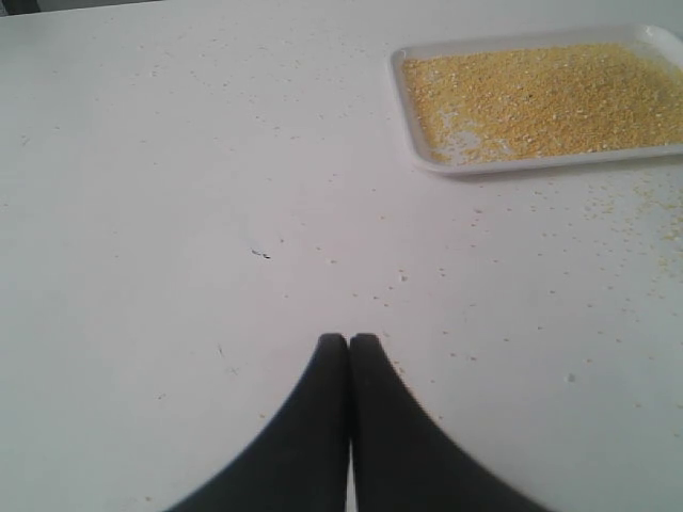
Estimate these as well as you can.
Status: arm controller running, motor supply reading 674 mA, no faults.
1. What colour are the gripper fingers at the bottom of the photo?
Black or very dark grey
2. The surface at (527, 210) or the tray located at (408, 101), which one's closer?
surface at (527, 210)
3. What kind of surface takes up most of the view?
A flat, pale surface with scattered specks
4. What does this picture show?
A shallow white tray of small yellow grains or crumbs sits on a speckled white surface, with dark gripper fingers at the bottom edge.
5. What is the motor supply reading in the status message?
The motor supply reading is 674 mA.
